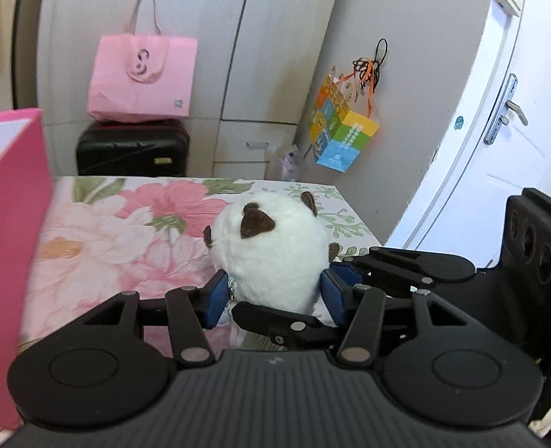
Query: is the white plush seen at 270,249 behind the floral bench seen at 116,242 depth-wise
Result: Nope
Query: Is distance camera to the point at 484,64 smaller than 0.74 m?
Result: Yep
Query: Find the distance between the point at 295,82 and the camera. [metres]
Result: Looks like 0.967 m.
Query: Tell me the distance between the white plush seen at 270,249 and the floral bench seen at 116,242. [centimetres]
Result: Close to 18.2 cm.
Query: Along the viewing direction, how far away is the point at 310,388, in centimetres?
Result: Looks like 4.9 cm.
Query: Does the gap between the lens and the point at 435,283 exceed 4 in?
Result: Yep
